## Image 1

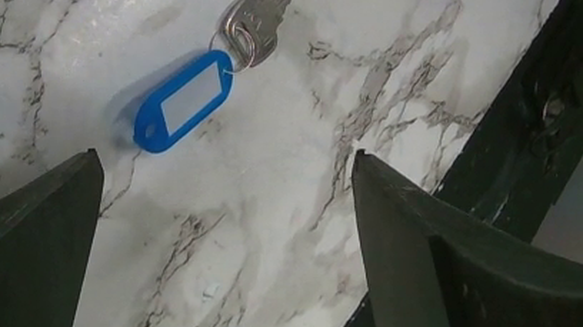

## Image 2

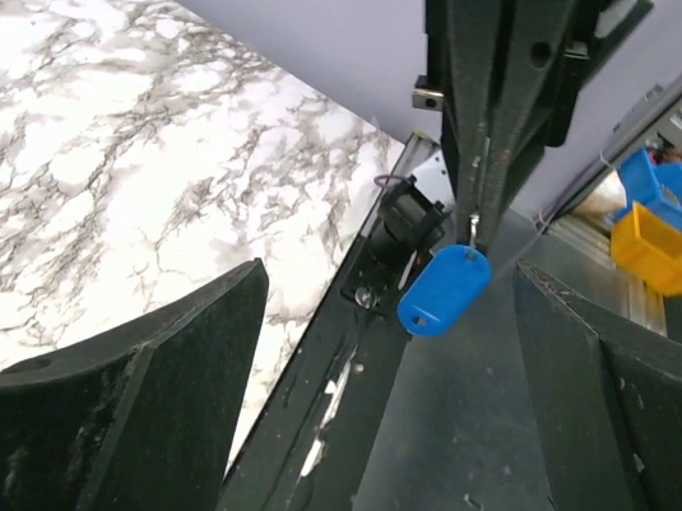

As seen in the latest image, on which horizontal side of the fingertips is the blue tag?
right

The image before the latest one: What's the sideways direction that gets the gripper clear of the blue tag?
right

